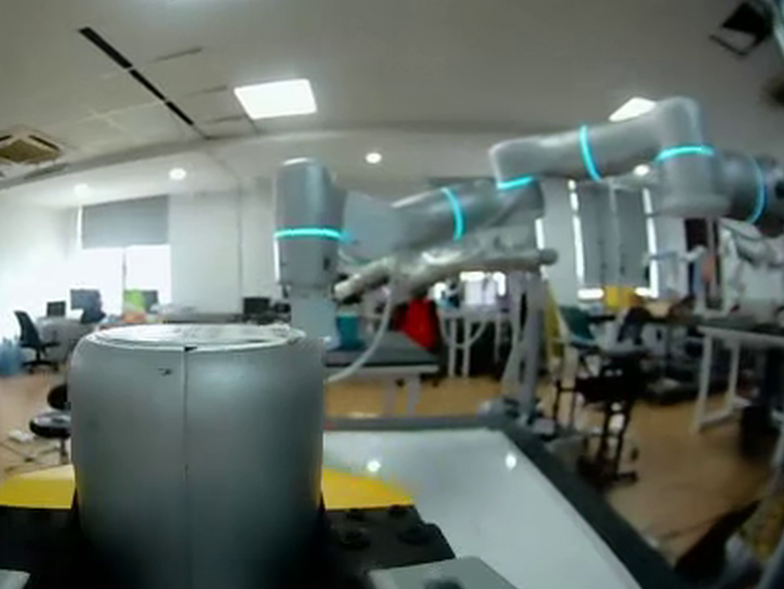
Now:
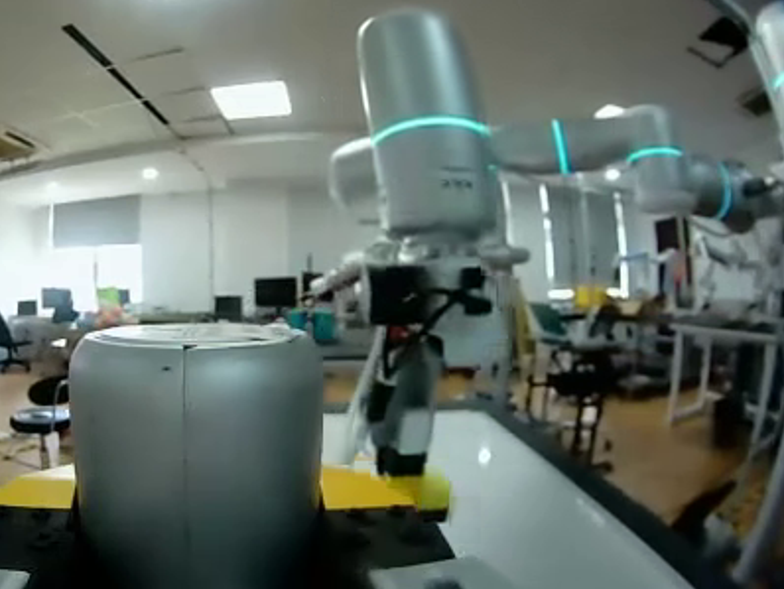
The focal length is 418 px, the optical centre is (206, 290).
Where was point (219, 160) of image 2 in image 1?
[246, 160]
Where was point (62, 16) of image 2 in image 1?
[77, 19]
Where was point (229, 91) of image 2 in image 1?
[253, 90]
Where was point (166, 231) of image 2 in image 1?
[195, 232]
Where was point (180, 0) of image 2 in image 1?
[196, 0]
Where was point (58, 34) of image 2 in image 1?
[74, 37]
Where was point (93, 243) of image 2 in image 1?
[122, 244]
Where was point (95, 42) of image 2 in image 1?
[113, 44]
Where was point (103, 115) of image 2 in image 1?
[127, 116]
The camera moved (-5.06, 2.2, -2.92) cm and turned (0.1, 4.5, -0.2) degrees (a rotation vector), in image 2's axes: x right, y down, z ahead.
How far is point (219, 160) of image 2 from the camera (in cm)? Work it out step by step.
Match in image 1: (246, 160)
Lens distortion: small
Corrected for the turn = (246, 160) rotated by (-0.1, -4.5, 0.2) degrees = (213, 161)
Shift in x = 213 - 219 = -6 px, too small to triangulate
Estimated depth ≈ 446.2 cm
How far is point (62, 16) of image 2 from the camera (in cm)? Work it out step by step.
Match in image 1: (77, 19)
Lens distortion: too large to triangulate
Estimated depth ≈ 195.7 cm
